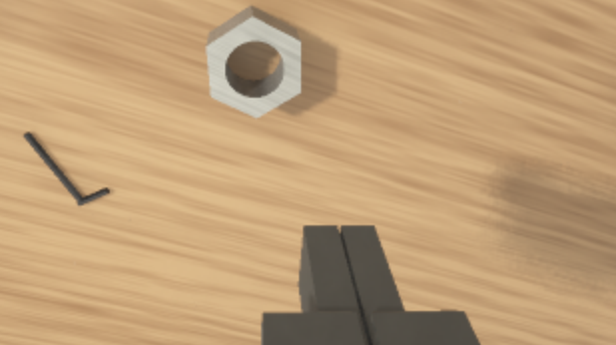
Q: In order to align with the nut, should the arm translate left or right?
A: Left, I think.
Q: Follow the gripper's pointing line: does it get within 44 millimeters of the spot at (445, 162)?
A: No
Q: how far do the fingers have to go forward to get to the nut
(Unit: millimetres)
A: 104 millimeters forward.
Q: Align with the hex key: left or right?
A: Easy: left.
